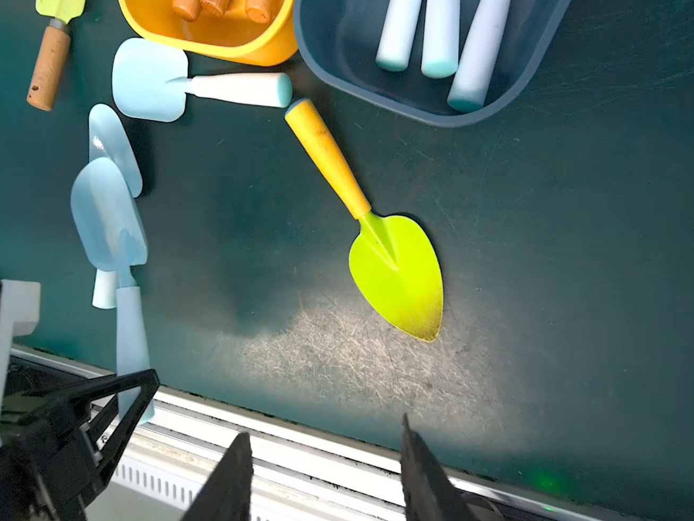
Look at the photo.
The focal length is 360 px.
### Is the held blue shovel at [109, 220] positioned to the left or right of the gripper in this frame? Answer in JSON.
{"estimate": "left"}

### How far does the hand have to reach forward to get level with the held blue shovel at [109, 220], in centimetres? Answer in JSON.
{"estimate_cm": 24.1}

